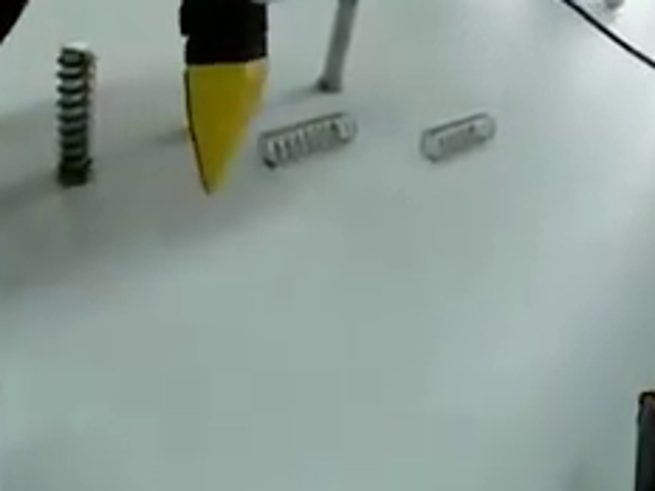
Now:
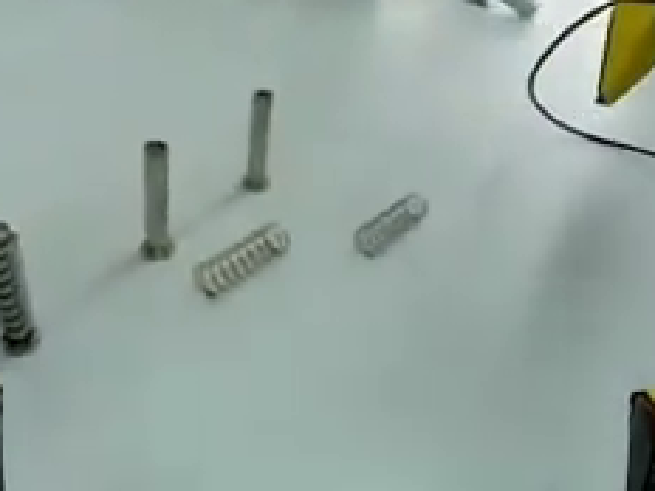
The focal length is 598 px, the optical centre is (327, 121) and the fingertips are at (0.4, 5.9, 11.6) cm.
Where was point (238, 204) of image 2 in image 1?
[310, 99]
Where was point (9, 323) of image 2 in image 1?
[70, 150]
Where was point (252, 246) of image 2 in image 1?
[319, 127]
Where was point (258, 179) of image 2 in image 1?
[333, 82]
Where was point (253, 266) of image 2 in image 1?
[318, 145]
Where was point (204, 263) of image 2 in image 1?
[270, 133]
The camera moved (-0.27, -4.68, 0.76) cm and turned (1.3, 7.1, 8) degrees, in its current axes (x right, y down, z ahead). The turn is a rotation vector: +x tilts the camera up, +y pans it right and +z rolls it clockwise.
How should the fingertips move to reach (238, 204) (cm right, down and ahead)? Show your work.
In image 1: (310, 99)
Lens distortion: small
With the camera's turn undone = (310, 99) rotated by (-1.3, -7.1, -8) degrees = (233, 120)
Parallax in y = 120 - 204 = -84 px
Pixels from centre = 120 - 121 = -1 px
Depth = (focal length * move down - pixels from centre * move ahead) / parallax = (598 * (-4.68) - (-1) * 0.76) / (-84) = (-2798.64 - (-0.76)) / (-84) = -2797.88 / (-84) = 33.3 cm
Right of the camera = (x - centre x) * depth / focal length = (238 - 327) * 33.3 / 598 = -5.0 cm
Down from the camera = (y - centre y) * depth / focal length = (204 - 121) * 33.3 / 598 = 4.6 cm
From the fingertips = (right, down, depth) - fingertips = (-5.0, 4.6, 33.3) - (0.4, 5.9, 11.6) = (-5.4, -1.3, 21.7) cm
Between the fingers? no
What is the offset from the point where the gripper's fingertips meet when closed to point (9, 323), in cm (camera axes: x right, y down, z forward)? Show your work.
In image 1: (70, 150)
Lens distortion: too large to triangulate
Depth ~ 20.1 cm
Right of the camera ~ -12.4 cm
Down from the camera ~ 7.9 cm
From the fingertips = (right, down, depth) - fingertips = (-12.4, 7.9, 20.1) - (0.4, 5.9, 11.6) = (-12.8, 2.0, 8.5) cm
Between the fingers? no
